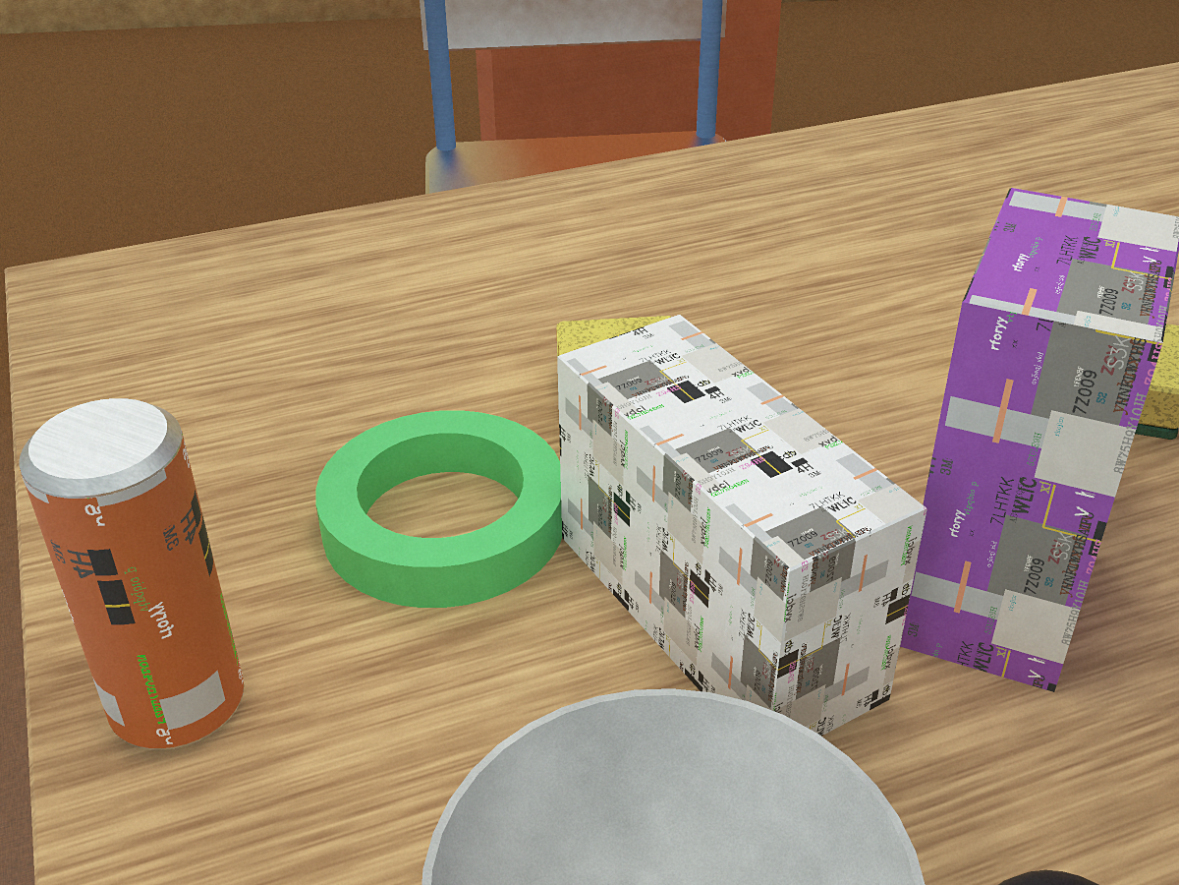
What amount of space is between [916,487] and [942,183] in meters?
0.34

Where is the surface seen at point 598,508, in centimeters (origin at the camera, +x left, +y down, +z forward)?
(-0.4, 2.8, 54.8)

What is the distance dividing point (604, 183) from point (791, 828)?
0.54 metres

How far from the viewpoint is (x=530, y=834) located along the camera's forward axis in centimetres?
44.6

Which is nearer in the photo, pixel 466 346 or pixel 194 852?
pixel 194 852

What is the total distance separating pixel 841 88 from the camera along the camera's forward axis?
3.21 m

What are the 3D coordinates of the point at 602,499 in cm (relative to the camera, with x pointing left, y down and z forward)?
(-0.6, 2.4, 54.1)

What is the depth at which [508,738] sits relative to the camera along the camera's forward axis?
0.45 metres

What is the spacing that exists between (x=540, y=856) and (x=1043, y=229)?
0.29 meters

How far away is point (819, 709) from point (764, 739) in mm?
43

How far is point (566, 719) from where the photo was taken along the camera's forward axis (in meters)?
0.46

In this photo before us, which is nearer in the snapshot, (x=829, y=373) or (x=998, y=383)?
(x=998, y=383)

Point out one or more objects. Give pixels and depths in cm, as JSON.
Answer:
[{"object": "can", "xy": [136, 568], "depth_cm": 44.0}]

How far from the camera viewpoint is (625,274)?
2.580 ft

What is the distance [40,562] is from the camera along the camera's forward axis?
1.917 feet

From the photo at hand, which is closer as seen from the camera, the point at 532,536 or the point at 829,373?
the point at 532,536

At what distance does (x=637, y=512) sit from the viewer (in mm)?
516

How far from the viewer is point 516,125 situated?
2.13 meters
